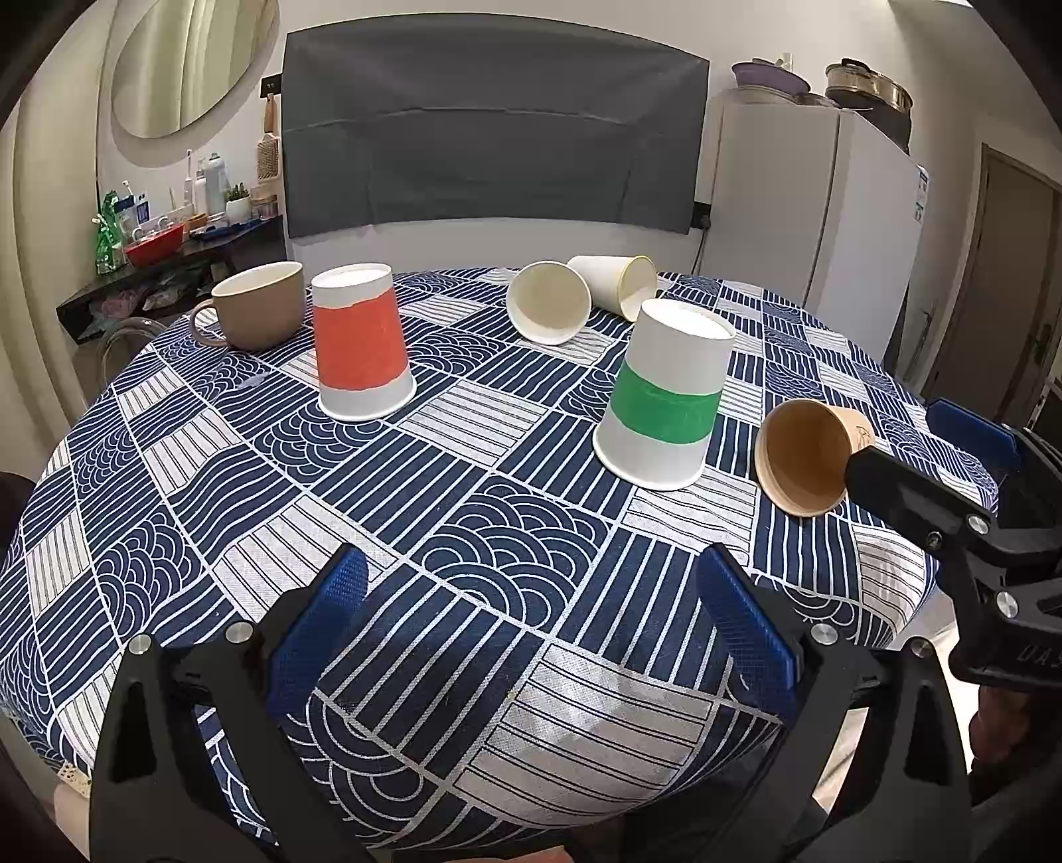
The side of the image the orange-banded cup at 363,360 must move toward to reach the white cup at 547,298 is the right.
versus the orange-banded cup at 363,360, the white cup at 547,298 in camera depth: farther
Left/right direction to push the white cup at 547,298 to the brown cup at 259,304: left.
